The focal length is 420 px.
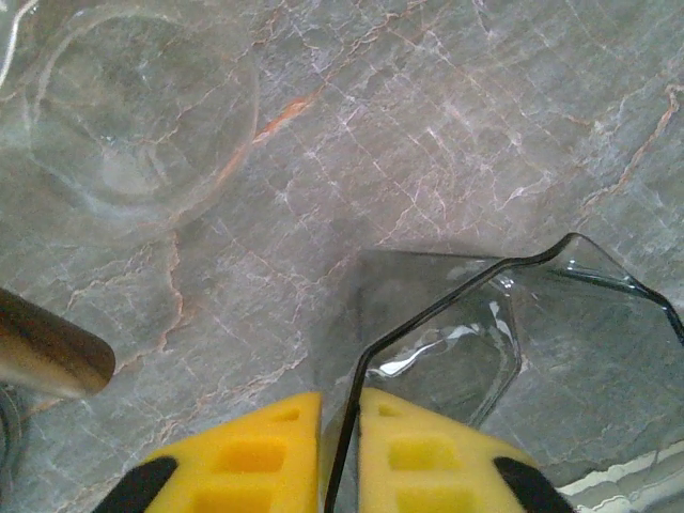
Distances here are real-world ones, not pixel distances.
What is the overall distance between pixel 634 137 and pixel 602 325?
8.1cm

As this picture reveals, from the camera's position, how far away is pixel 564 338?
0.584ft

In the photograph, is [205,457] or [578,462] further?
[578,462]

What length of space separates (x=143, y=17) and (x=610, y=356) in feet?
0.81

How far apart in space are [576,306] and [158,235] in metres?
0.18

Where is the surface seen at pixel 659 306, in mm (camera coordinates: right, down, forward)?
(138, 21, 178)

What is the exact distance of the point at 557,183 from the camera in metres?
0.18

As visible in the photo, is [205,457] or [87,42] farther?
[87,42]

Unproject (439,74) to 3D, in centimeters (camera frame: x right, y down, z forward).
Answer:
(4.3, -7.7, 17.6)

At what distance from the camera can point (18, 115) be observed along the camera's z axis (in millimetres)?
177

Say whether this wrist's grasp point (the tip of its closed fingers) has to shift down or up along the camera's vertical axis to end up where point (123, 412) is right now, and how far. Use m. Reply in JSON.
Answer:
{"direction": "down", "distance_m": 0.032}

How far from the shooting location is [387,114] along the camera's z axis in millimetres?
177

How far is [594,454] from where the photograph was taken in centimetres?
17.9

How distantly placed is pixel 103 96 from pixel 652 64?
0.765 feet

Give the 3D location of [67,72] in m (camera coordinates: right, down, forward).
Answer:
(-0.114, -0.079, 0.177)

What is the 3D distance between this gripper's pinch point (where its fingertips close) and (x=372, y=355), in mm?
86

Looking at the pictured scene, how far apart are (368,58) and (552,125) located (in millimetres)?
83

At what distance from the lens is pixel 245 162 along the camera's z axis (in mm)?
177

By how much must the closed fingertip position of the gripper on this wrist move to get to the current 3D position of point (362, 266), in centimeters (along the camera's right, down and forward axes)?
(1.0, -3.1, 8.4)

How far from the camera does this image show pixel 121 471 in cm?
18.0

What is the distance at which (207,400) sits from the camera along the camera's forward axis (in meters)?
0.18

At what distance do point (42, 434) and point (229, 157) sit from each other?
0.14 metres

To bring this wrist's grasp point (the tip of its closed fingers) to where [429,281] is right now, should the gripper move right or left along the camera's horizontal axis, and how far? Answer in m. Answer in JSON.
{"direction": "right", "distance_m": 0.038}

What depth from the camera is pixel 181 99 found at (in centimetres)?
17.7

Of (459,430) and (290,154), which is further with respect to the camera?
(290,154)
